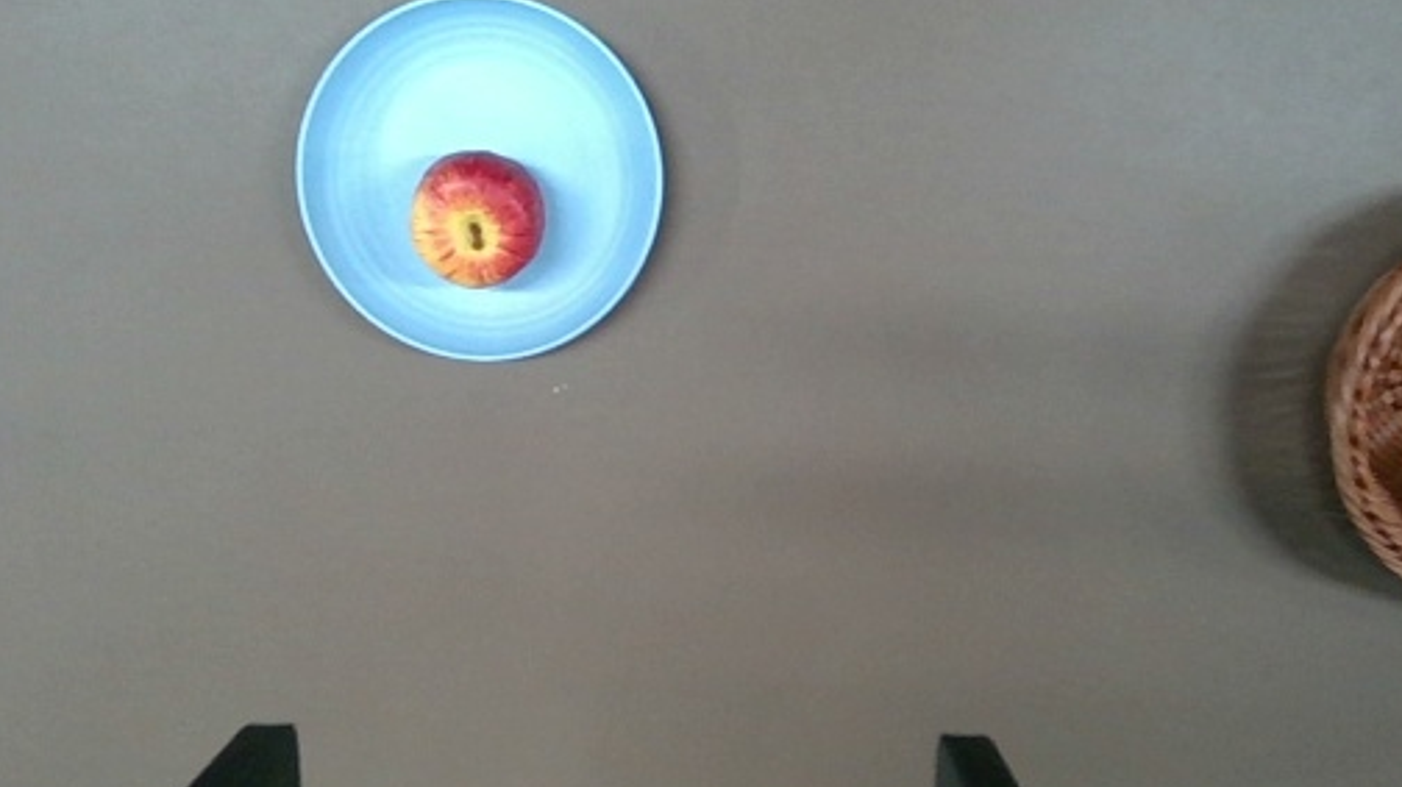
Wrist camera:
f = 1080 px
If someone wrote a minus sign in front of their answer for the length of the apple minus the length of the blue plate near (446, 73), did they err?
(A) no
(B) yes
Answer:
A
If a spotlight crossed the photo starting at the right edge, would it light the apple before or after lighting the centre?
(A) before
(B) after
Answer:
B
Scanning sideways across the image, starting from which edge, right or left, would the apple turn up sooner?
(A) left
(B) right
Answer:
A
